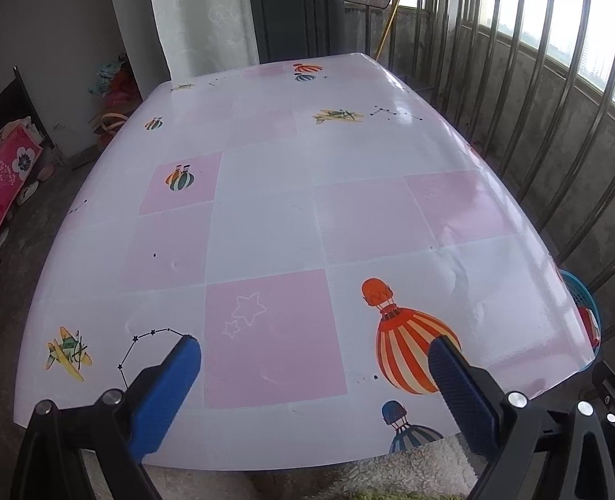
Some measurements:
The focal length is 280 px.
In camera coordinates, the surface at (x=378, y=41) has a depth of 1247 millimetres.
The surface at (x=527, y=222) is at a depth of 230 millimetres.
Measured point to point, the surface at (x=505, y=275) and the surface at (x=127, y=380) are 314 millimetres apart.
